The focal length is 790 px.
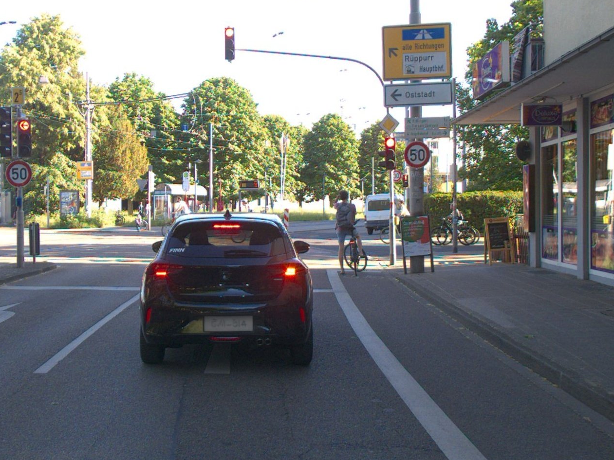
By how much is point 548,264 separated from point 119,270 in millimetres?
9591

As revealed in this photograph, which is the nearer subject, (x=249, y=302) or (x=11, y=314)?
(x=249, y=302)

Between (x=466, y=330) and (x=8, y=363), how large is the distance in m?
5.50

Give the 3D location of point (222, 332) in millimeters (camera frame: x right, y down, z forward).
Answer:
(-773, 894, 7176)

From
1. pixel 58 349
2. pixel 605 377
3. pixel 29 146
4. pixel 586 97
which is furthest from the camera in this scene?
pixel 29 146

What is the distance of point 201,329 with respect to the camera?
7.07 m

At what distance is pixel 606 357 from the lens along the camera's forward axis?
7.55m

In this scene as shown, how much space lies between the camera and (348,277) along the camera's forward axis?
1730 cm

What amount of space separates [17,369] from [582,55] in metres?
7.94

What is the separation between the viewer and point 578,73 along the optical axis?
12.0 m

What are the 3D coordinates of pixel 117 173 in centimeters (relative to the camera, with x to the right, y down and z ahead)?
(-1515, -428, 6205)

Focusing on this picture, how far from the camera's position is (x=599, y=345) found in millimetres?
8093

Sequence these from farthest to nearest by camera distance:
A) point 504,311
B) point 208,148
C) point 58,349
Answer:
point 208,148
point 504,311
point 58,349

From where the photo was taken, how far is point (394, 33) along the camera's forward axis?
58.9 feet

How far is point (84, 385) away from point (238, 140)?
68142 mm

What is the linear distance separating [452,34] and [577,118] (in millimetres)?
4025

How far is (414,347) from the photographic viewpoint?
28.7 ft

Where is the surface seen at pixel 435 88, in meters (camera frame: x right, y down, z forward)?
(2.88, -3.05, 17.93)

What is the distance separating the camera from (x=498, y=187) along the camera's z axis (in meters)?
43.6

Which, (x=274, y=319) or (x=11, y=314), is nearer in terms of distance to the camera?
(x=274, y=319)

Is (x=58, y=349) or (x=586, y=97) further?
(x=586, y=97)

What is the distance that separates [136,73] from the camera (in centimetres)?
7573

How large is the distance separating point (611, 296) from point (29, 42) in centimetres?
5452
